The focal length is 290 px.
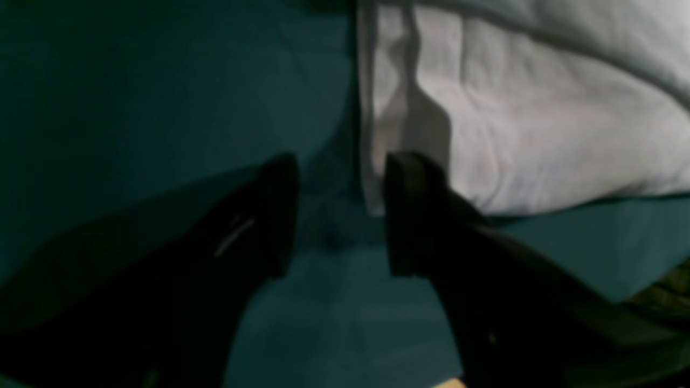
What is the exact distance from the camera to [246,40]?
4.10 inches

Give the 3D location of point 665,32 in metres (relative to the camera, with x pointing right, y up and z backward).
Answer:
(0.232, 0.122, -0.209)

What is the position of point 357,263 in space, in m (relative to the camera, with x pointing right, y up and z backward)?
(0.003, -0.031, -0.138)

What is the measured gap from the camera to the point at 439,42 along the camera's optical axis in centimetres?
12.9

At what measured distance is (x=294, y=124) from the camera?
11.6 cm

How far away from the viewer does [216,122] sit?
10.5cm

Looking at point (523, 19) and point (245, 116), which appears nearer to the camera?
point (245, 116)

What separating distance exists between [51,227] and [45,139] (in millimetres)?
27

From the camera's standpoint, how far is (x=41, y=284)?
0.089 meters

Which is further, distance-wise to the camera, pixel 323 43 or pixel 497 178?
pixel 497 178

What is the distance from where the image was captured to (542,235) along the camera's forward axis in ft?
0.639

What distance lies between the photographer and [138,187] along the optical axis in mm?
99

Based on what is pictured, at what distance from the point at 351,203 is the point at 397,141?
0.034m

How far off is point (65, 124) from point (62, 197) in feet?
0.075

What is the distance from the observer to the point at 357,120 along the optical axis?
127 mm

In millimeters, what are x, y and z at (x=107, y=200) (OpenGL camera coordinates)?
(-80, -1, -95)

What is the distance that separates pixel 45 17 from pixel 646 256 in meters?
0.415

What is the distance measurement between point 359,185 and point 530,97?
0.384 feet

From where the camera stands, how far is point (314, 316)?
13.3cm

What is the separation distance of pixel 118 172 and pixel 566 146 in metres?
0.230

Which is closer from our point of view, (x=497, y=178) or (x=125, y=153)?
(x=125, y=153)
